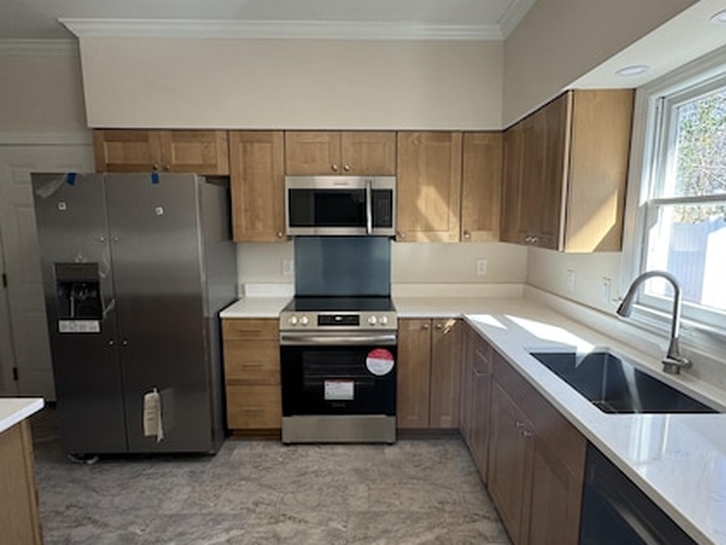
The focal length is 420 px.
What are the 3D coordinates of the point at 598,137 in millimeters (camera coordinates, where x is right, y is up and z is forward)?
(1140, 646, 2047)

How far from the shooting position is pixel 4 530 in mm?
1307

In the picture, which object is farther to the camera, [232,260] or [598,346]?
[232,260]

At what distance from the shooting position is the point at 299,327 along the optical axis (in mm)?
2698

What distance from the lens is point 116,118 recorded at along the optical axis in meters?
2.87

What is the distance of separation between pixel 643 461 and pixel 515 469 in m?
0.87

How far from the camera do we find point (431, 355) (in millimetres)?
2759

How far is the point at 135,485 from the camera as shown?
243 cm

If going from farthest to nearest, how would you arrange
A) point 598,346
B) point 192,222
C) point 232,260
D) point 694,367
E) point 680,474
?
point 232,260 → point 192,222 → point 598,346 → point 694,367 → point 680,474

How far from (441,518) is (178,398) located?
1.68 m

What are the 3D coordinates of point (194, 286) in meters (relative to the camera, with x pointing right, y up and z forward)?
(-1.01, -0.09, 2.54)

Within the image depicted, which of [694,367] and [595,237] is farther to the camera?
[595,237]

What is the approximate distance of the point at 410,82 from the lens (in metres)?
2.89

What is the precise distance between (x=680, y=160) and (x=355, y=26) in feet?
6.72

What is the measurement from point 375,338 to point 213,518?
1312mm

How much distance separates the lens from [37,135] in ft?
10.5

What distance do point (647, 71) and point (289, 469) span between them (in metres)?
2.72

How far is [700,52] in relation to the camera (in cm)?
160

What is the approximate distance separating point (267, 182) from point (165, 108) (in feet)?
2.69

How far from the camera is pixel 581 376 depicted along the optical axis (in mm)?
1943

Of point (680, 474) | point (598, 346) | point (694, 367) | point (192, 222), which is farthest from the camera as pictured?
point (192, 222)

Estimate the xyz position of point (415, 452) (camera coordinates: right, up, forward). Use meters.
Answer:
(0.34, -1.17, 2.70)

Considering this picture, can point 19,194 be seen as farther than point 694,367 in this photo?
Yes
